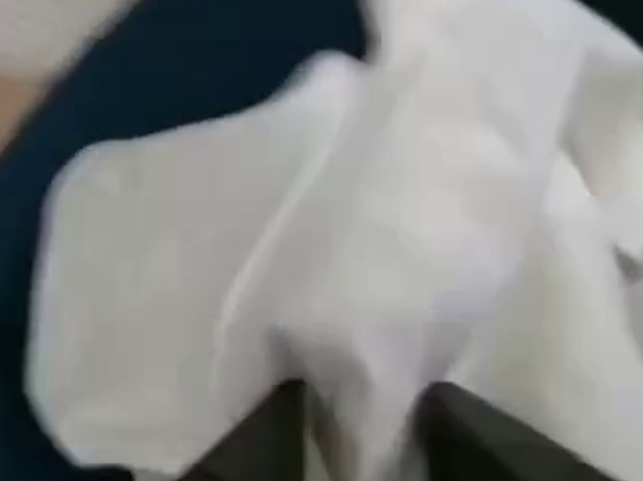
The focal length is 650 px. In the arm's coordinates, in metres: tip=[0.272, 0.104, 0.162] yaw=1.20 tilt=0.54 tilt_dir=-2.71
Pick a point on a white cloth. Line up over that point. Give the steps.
White cloth: at (360, 444)
Spot straight below the gripper: (372, 410)
Error right in the image ~ 0.000 m
Error up in the image ~ -0.004 m
Image right, in the arm's axes = (cos(yaw), sin(yaw)) = (cos(1.20), sin(1.20)) = (0.362, 0.932)
Image up, in the arm's axes = (-sin(yaw), cos(yaw)) = (-0.932, 0.362)
Move = error right * image right + error up * image up = 0.000 * (0.362, 0.932) + (-0.004) * (-0.932, 0.362) = (0.004, -0.001) m
Goal = tip + move = (0.272, 0.104) + (0.004, -0.001) = (0.276, 0.103) m
Distance to move = sqrt(0.004**2 + (-0.001)**2) = 0.004 m
Lined up to begin with (within 0.02 m)? 0.004 < 0.02, so yes
